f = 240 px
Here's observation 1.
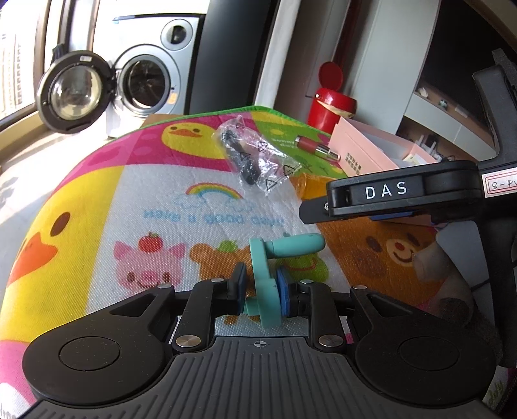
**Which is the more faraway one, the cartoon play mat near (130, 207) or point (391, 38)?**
Point (391, 38)

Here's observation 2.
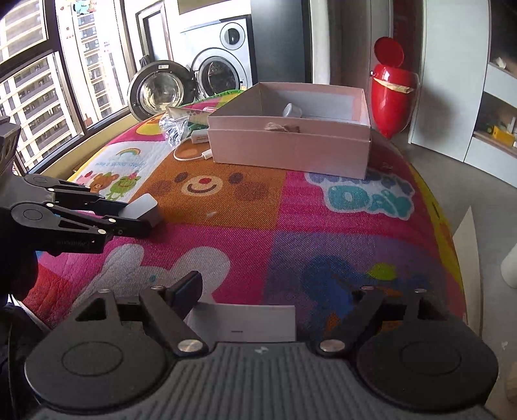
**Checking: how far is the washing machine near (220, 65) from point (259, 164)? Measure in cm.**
About 148.7 centimetres

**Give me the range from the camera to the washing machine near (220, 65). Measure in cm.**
About 138.7 centimetres

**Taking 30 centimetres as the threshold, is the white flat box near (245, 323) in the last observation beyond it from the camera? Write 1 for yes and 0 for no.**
0

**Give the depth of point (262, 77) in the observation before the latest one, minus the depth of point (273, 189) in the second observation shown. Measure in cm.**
83.4 centimetres

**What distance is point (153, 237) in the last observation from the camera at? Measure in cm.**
About 22.8 centimetres

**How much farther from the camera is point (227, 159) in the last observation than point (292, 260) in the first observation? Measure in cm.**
12.2 centimetres

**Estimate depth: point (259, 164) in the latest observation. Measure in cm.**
About 30.2 centimetres

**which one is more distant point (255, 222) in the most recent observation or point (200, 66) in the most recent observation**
Point (200, 66) in the most recent observation

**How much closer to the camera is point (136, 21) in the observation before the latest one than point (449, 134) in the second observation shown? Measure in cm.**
28.7 centimetres

